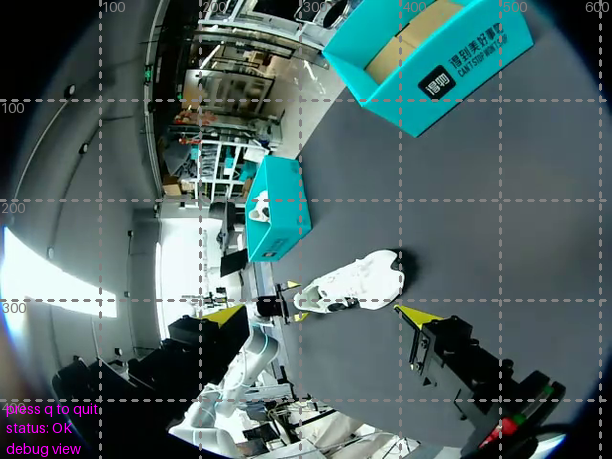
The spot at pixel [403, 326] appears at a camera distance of 3.6 inches.
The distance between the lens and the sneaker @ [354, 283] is 14.1 inches.
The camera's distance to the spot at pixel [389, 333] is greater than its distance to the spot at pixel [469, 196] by 5.1 inches.
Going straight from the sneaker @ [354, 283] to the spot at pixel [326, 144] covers 17.2 inches.
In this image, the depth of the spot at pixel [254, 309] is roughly 22.9 inches.
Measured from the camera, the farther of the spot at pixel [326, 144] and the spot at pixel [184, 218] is the spot at pixel [184, 218].
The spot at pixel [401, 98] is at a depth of 9.1 inches.
